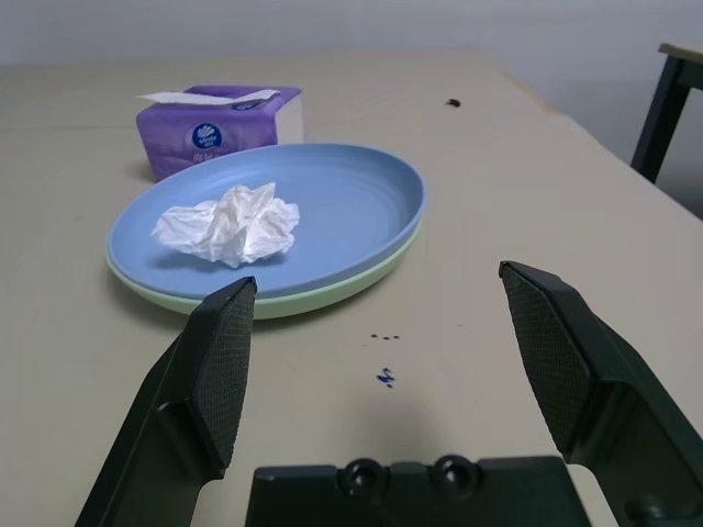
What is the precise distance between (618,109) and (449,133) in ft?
2.434

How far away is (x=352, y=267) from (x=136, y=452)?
6.18 inches

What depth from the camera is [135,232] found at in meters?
0.277

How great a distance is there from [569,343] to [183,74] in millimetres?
810

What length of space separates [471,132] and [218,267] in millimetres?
383

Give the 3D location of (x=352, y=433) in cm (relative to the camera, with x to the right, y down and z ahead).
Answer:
(0.3, 7.5, 18.8)

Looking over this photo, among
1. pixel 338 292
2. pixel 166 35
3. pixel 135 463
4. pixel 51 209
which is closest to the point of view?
pixel 135 463

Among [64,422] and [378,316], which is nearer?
[64,422]

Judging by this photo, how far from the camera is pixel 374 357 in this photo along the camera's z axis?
227 millimetres

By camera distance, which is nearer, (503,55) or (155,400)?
(155,400)

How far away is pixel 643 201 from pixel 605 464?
1.172 ft

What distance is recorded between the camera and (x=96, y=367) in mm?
208

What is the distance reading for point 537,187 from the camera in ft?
1.297

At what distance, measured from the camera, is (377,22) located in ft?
2.999

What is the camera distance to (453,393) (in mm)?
210

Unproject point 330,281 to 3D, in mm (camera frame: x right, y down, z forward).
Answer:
(-8, 10, 220)

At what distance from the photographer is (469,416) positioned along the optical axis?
0.199m

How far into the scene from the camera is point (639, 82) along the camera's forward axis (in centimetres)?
97.9

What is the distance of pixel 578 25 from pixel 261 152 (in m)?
0.901

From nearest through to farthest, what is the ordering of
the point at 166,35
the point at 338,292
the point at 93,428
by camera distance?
1. the point at 93,428
2. the point at 338,292
3. the point at 166,35

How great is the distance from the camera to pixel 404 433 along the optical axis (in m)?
0.190

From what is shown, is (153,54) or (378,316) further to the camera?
(153,54)

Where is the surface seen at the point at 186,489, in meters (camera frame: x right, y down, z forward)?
(-0.032, 0.046, 0.086)
